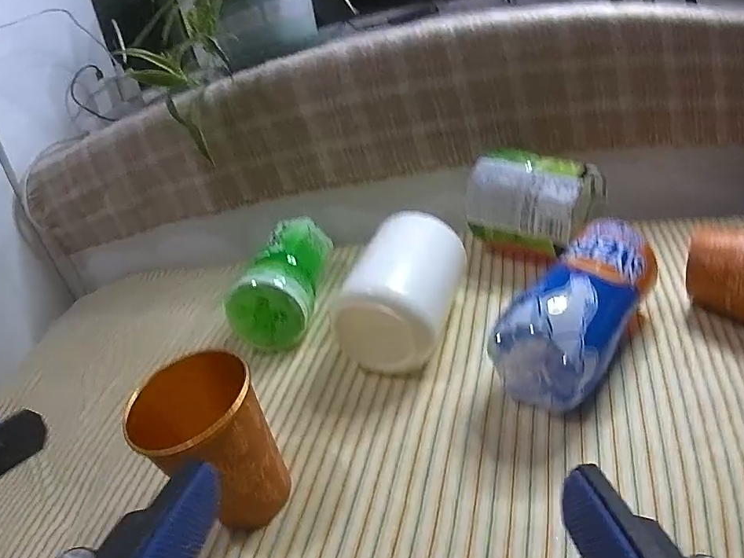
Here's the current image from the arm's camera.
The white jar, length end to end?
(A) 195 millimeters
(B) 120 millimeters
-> (B)
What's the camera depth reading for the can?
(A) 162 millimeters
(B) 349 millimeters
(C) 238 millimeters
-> (B)
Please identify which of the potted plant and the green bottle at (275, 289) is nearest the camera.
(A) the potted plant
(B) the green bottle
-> (B)
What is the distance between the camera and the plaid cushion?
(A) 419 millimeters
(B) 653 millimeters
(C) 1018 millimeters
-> (A)
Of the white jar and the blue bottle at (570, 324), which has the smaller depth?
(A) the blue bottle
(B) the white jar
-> (A)
